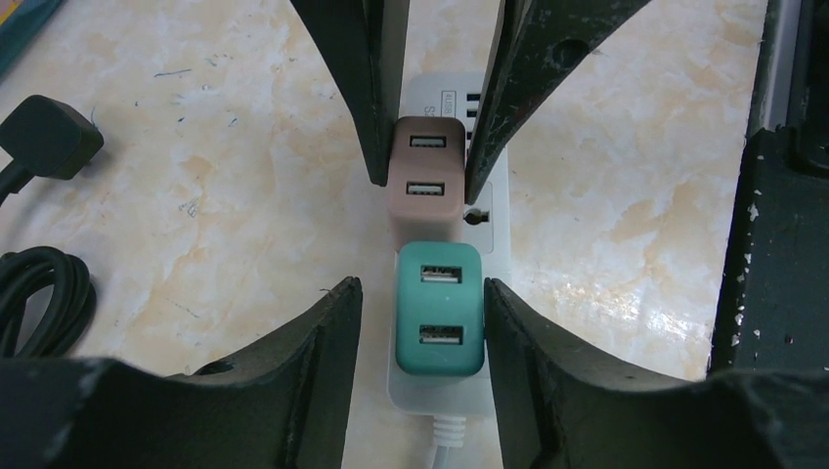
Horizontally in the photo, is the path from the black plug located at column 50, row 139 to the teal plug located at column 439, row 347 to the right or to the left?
Right.
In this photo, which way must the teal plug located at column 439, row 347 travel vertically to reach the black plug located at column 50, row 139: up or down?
Up.
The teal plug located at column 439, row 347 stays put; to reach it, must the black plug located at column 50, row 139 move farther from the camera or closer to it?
Closer.
